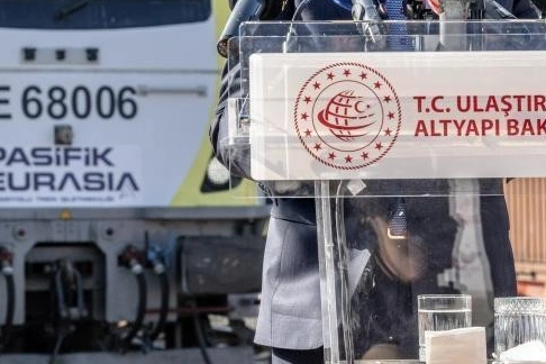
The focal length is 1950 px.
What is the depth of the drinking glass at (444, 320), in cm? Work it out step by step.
Opposite edges: (427, 293), (427, 362)
True size ≈ 9.1 cm
Size in the image = 362 - 293 = 69 px
Distance = focal length × true size / size in the image = 1950 × 9.1 / 69 = 257.2 cm
